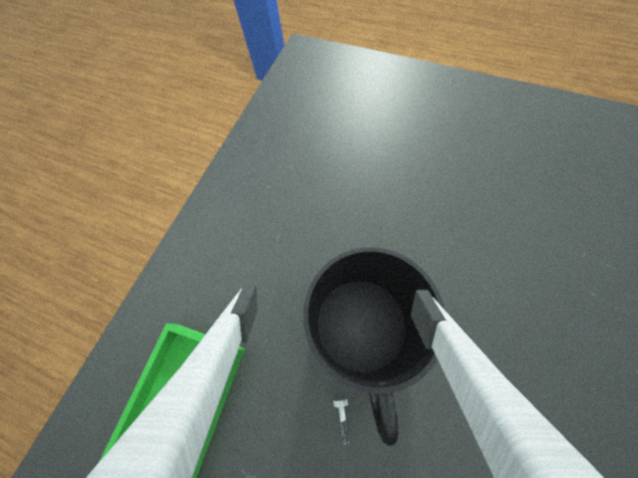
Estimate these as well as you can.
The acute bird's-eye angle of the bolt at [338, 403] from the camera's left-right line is 83 deg.
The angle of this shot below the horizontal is 69 deg.
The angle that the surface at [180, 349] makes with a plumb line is 90 deg.
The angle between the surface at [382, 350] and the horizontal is 0 deg.
